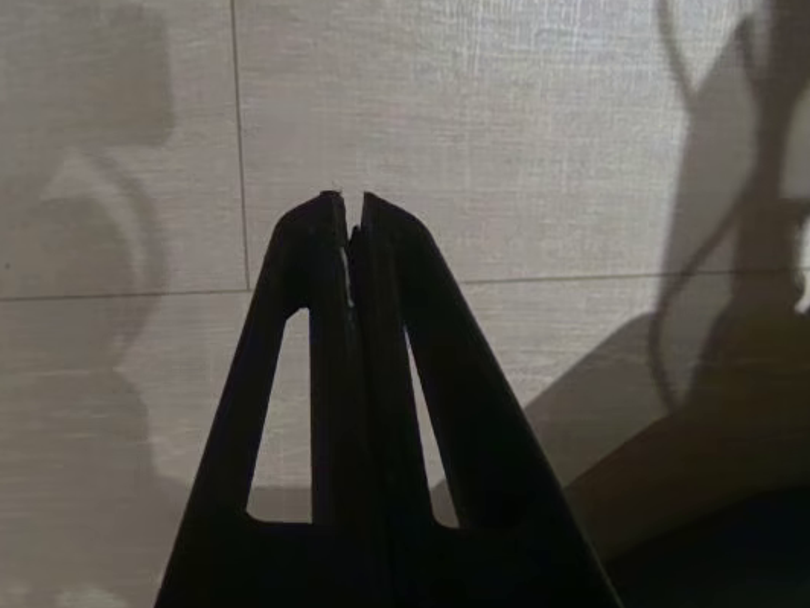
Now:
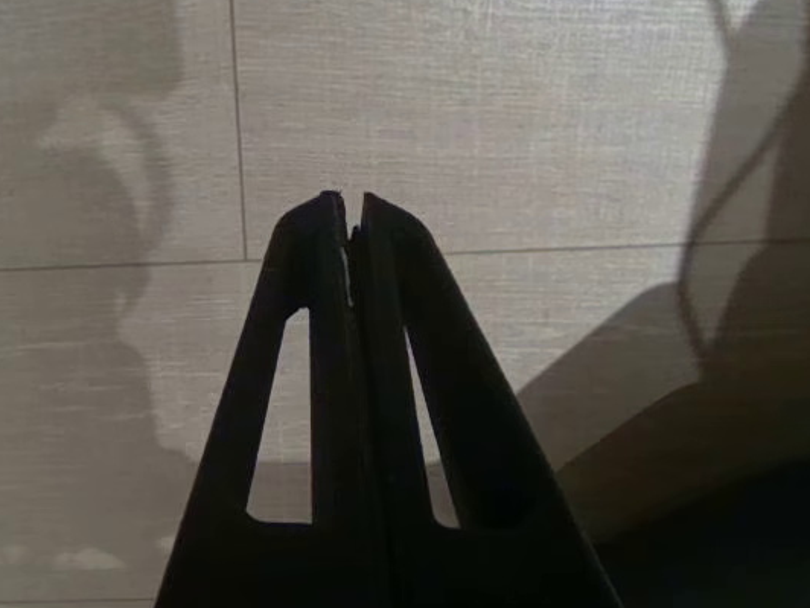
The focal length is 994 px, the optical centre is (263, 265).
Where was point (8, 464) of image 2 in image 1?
[16, 490]
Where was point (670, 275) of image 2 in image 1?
[654, 304]
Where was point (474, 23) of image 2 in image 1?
[462, 64]
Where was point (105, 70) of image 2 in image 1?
[116, 109]
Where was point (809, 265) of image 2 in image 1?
[786, 295]
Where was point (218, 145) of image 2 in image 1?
[222, 179]
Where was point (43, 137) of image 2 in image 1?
[56, 172]
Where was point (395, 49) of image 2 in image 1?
[388, 88]
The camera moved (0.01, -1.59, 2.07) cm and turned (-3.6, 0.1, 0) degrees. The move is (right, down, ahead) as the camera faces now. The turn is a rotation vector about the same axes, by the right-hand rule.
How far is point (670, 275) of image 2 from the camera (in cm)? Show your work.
In image 1: (654, 304)
Lens distortion: small
Corrected for the turn = (654, 304) rotated by (3.6, -0.1, 0) degrees = (652, 242)
Disparity in y = 242 - 275 = -33 px
Pixels from centre = 242 - 265 = -23 px
Depth = (focal length * move down - pixels from centre * move ahead) / disparity = (994 * (-1.59) - (-23) * 2.07) / (-33) = (-1580.46 - (-47.61)) / (-33) = -1532.85 / (-33) = 46.4 cm
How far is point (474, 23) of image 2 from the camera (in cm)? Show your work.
In image 1: (462, 64)
Lens distortion: small
Corrected for the turn = (462, 64) rotated by (3.6, -0.1, 0) degrees = (463, -2)
Disparity in y = -2 - 23 = -25 px
Pixels from centre = -2 - 265 = -267 px
Depth = (focal length * move down - pixels from centre * move ahead) / disparity = (994 * (-1.59) - (-267) * 2.07) / (-25) = (-1580.46 - (-552.69)) / (-25) = -1027.77 / (-25) = 41.1 cm
